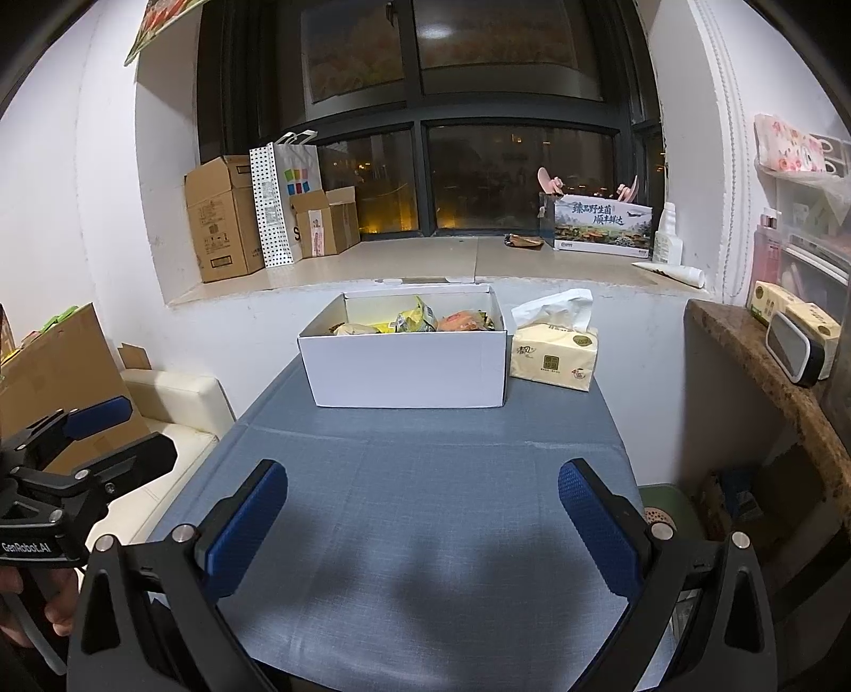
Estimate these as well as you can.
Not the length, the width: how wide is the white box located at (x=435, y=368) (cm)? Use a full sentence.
The span of the white box located at (x=435, y=368) from edge to edge is 28.2 centimeters.
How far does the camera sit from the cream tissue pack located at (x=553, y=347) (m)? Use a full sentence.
The distance between the lens and the cream tissue pack located at (x=553, y=347) is 0.454 meters.
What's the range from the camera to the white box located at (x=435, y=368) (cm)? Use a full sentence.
In camera coordinates, the white box located at (x=435, y=368) has a depth of 43.2 centimeters.
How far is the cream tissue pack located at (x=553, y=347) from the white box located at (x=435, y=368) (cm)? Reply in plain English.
Straight-line distance, the cream tissue pack located at (x=553, y=347) to the white box located at (x=435, y=368): 18.1 centimeters.
